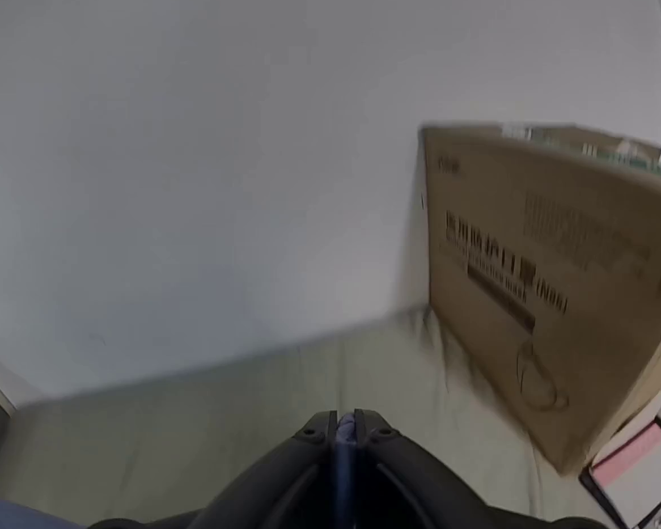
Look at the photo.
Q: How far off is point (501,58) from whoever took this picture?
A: 61.6 cm.
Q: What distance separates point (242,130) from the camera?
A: 60.0 cm.
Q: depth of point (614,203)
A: 26.1 cm.
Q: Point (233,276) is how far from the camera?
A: 73.4 cm.
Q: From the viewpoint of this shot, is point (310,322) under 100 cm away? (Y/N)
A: Y.
